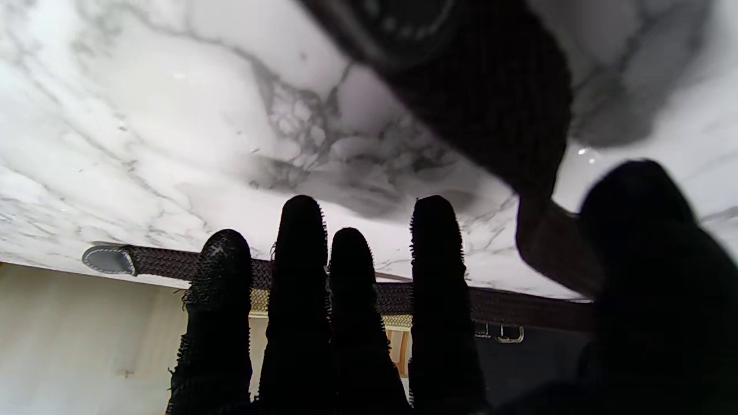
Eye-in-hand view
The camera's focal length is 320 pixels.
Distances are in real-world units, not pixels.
Kindly provide the distance between point column 18, row 273 and point column 489, row 251. Roughly is fine. Say it as you would aloud.
twenty-four inches
In this picture, how far from the camera is point column 489, row 251? Roughly is fine. Say it as you would aloud.
eight inches
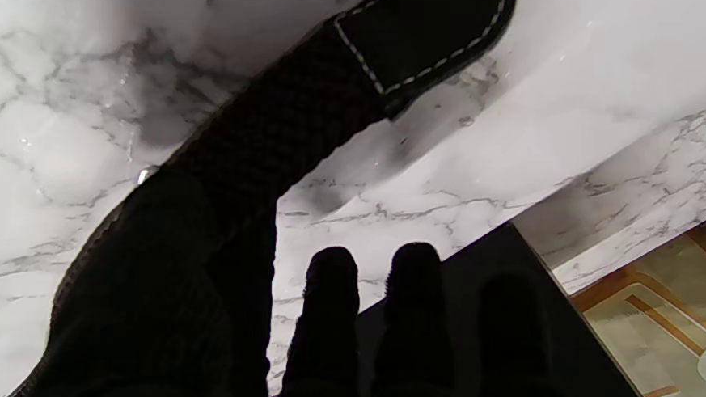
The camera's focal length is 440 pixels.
Kindly provide the distance between point column 457, row 347 and point column 102, row 285. Roughly is fine. Say it as you would aloud.
nine inches
In this picture, how far from the camera is point column 161, row 70? Roughly is fine. Say it as you would aloud.
four inches
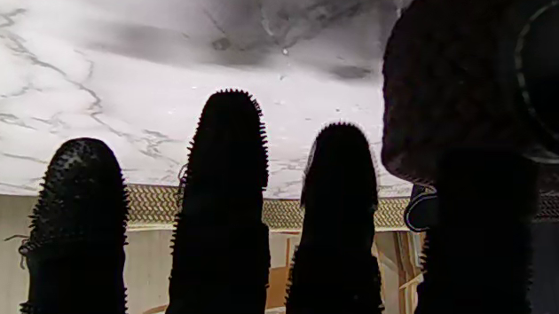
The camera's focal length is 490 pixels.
Kindly provide the distance between point column 97, row 80 and point column 276, row 129. Roughly is fine. Say it as you would aloud.
three inches
In this picture, how far from the camera is point column 143, row 72? Roughly is fine. Say it as you would aloud.
six inches
